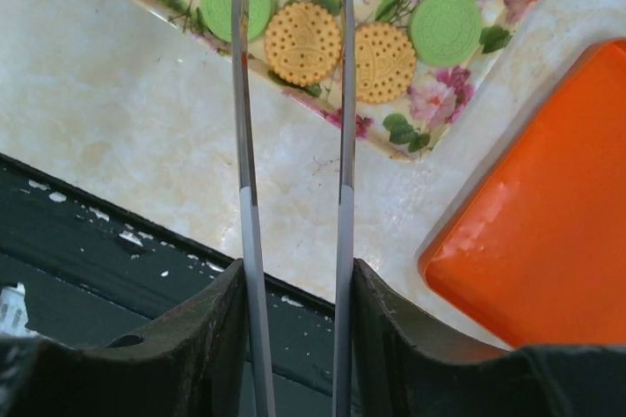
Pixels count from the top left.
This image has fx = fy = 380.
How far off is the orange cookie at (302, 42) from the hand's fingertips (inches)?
6.0 inches.
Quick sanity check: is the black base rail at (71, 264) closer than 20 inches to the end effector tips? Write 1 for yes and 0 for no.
1
